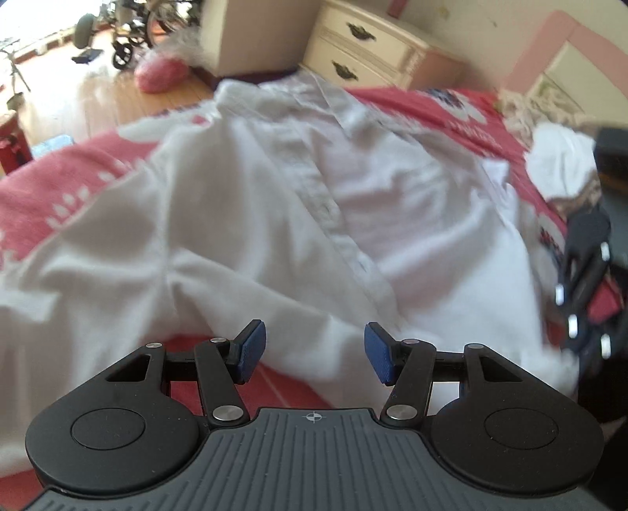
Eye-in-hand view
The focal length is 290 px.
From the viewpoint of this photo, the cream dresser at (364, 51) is 32.0 inches away.
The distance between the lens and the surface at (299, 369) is 5.7 inches.
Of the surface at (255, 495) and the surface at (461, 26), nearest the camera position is the surface at (255, 495).
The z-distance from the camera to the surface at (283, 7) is 35.0 inches.
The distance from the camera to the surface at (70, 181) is 6.8 inches.
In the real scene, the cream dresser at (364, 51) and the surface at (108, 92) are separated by 41.6 inches, point to point.
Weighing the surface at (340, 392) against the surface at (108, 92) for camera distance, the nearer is the surface at (340, 392).
